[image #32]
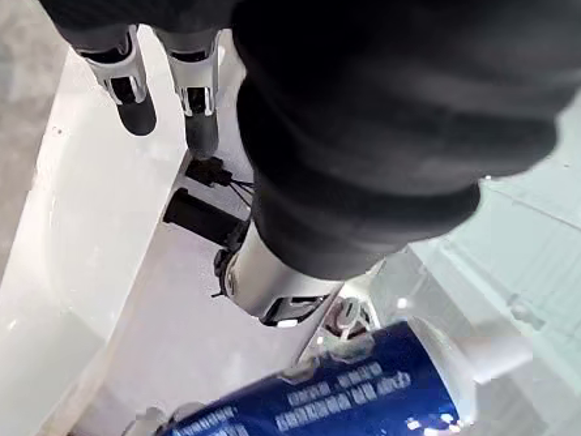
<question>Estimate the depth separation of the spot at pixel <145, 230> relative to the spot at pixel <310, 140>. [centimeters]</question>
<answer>45 cm</answer>
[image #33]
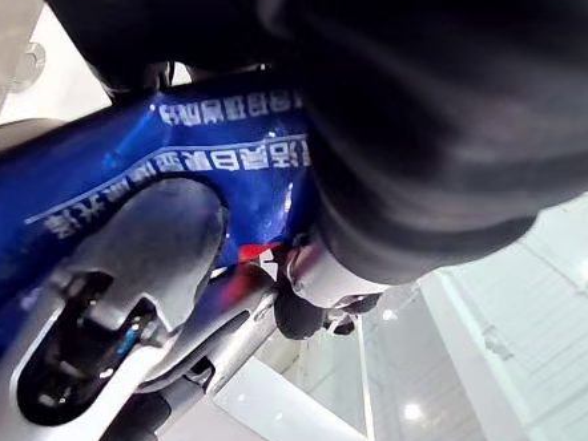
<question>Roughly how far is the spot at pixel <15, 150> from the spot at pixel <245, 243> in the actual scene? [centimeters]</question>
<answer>4 cm</answer>
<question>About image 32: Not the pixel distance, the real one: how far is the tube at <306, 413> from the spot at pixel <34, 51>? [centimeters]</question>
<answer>16 cm</answer>
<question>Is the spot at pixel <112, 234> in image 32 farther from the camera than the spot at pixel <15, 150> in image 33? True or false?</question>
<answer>true</answer>
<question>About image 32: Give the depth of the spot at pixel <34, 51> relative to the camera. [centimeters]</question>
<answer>14 cm</answer>
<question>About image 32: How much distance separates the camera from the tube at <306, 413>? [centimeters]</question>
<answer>12 cm</answer>
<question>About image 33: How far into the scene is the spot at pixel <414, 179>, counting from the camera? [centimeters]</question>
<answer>5 cm</answer>
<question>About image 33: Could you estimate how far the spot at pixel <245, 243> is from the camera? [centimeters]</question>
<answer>8 cm</answer>
